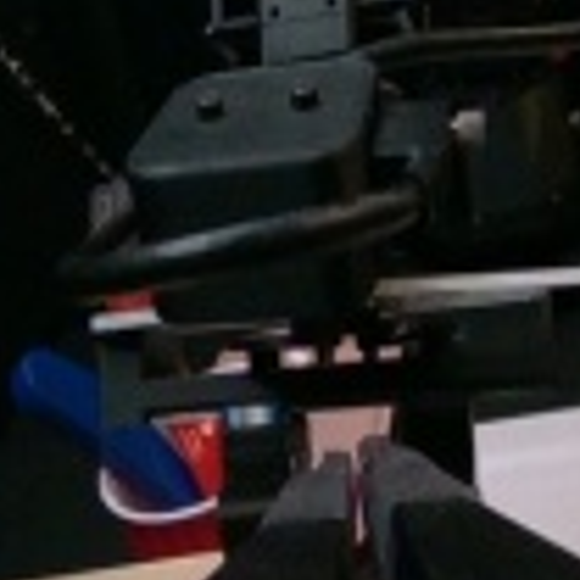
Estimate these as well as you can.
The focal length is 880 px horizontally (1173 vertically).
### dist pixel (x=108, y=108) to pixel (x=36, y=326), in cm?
approx. 22.5cm

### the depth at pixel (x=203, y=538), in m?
approx. 0.412m

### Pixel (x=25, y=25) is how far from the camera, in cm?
approx. 95.5cm

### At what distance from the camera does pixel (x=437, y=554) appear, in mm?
approx. 100mm

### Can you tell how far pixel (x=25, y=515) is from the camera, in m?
approx. 0.655m

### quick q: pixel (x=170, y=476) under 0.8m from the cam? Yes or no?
yes

